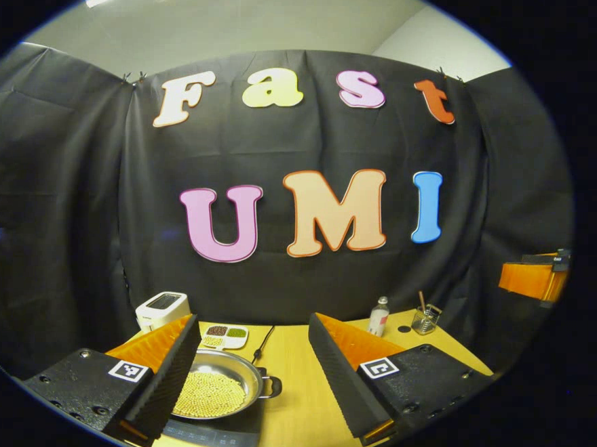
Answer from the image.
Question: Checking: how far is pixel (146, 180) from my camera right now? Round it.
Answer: 27 inches.

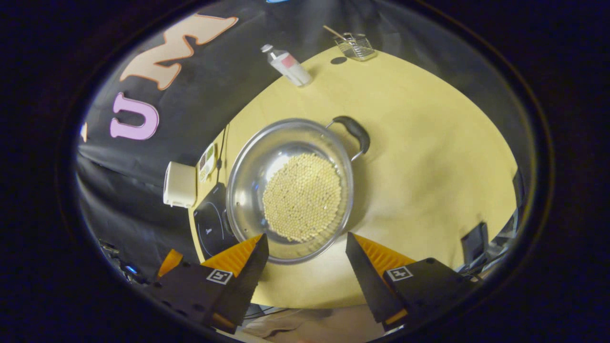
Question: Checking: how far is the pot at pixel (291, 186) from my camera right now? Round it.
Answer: 13 inches.

